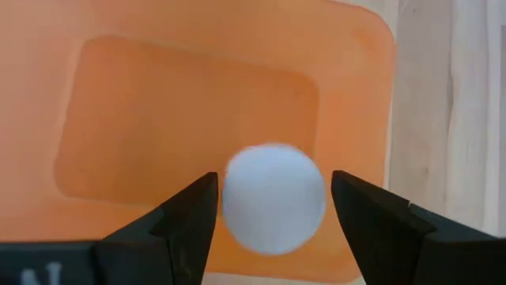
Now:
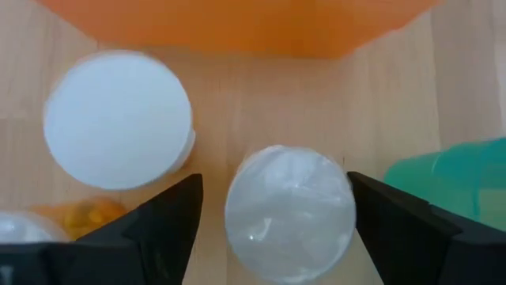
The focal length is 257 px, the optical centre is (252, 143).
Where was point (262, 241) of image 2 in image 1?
out of view
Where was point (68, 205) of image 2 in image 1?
out of view
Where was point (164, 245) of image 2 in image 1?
on the gripper
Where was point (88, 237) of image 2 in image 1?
on the gripper
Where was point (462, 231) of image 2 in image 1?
on the gripper
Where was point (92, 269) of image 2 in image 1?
on the gripper
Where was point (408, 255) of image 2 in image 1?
on the gripper
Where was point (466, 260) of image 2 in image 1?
on the gripper
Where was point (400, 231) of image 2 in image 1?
on the gripper
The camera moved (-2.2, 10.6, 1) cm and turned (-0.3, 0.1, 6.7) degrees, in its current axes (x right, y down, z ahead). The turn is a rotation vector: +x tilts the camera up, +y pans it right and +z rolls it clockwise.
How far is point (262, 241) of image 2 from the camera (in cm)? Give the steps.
Same point in image 1: out of view, so can't triangulate
Depth ≈ 8.6 cm
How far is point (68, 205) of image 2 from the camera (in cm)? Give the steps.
Same point in image 1: out of view, so can't triangulate
Depth ≈ 13.4 cm
